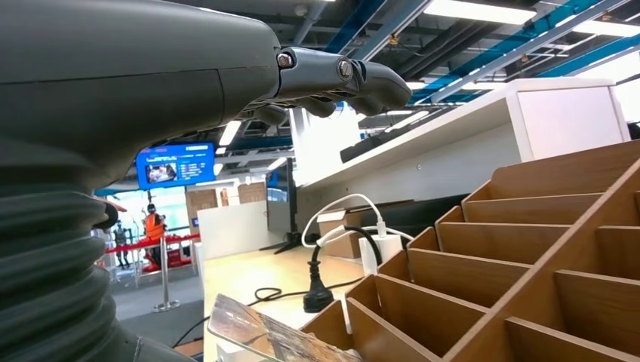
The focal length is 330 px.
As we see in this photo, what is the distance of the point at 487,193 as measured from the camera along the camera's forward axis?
0.220 metres
